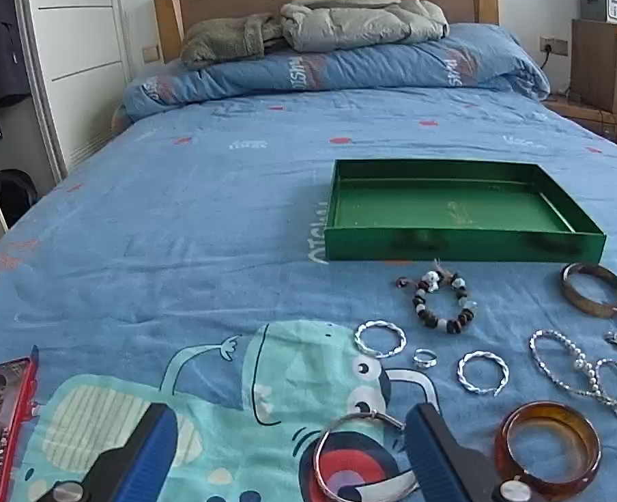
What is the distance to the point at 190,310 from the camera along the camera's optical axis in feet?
1.204

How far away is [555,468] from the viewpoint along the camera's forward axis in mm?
203

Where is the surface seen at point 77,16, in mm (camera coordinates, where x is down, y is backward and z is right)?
(-1011, -1353, -934)

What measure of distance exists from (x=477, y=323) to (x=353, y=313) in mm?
104

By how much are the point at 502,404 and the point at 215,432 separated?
199mm

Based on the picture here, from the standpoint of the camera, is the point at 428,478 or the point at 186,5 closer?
the point at 428,478

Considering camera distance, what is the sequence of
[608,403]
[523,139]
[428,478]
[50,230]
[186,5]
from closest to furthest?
1. [428,478]
2. [608,403]
3. [50,230]
4. [523,139]
5. [186,5]

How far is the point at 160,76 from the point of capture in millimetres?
1365

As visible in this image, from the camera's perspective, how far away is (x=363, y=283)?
1.237 ft

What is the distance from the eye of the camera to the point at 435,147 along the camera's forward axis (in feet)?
2.388

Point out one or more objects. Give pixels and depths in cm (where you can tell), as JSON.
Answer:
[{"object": "amber bangle", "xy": [549, 449]}, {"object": "silver chain", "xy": [587, 378]}, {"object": "empty green tray", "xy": [461, 244], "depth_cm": 38.2}, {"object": "brown bangle", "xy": [593, 289]}, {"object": "bead bracelet", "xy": [441, 302]}, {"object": "duvet", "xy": [333, 62], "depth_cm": 133.0}]

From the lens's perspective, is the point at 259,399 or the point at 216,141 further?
the point at 216,141

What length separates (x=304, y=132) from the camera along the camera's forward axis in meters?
0.865

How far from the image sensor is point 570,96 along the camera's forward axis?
169.0 centimetres

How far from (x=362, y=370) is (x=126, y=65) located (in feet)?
6.774

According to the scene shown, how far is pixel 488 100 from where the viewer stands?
1.207 meters

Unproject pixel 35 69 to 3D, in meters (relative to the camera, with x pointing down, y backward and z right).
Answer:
(-0.677, -1.157, -0.946)

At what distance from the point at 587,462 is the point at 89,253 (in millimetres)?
563
